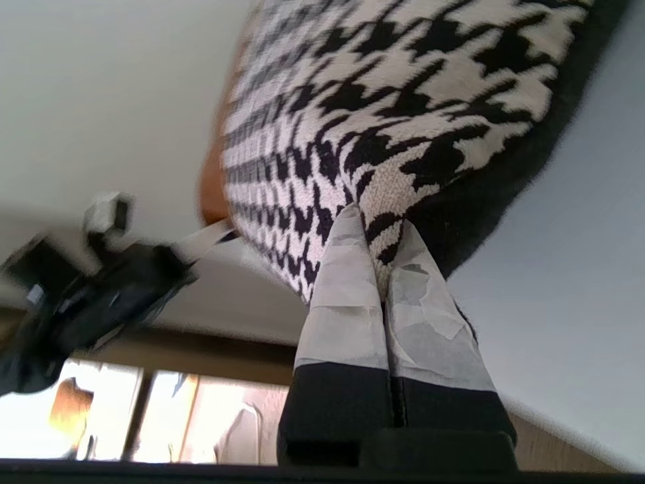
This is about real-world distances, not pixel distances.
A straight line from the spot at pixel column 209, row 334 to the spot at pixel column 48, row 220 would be 0.27 m long.
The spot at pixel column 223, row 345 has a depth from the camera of 0.67 m.
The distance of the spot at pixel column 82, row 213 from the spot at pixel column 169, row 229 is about 0.11 m.
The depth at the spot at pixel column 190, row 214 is 0.62 m.
